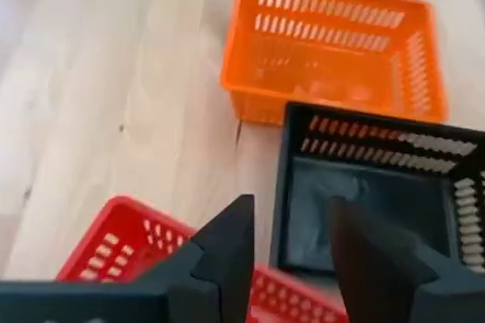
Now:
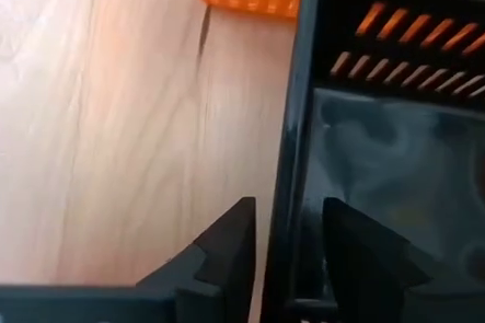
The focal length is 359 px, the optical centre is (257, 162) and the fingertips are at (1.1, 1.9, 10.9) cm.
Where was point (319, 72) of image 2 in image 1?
[294, 149]
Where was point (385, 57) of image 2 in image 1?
[325, 140]
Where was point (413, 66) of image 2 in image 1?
[339, 144]
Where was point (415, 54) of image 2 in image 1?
[338, 138]
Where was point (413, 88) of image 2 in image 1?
[343, 156]
